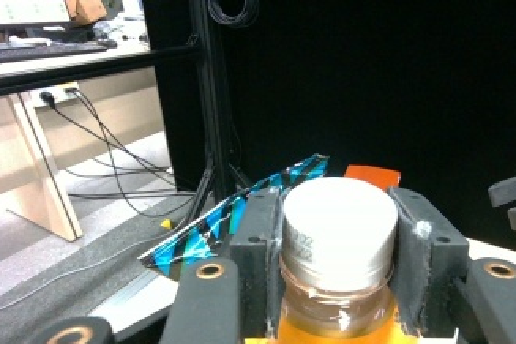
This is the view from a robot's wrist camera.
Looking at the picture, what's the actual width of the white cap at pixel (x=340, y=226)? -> 27 mm
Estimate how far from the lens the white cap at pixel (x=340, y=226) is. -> 84 mm
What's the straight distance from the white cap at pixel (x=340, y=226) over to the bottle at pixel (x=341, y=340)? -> 29 mm
